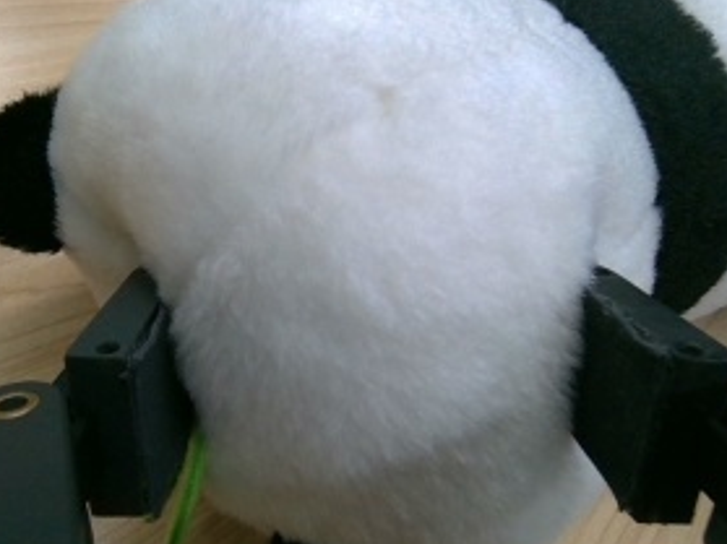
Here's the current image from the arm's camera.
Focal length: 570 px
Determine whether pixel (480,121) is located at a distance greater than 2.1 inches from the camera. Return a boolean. true
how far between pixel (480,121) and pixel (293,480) ~2.2 inches
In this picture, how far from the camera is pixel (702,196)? ~4.3 inches
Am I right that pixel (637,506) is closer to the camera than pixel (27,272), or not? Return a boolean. true
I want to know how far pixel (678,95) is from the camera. ~4.6 inches
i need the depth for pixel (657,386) ~2.7 inches
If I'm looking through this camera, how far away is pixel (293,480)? ~3.1 inches
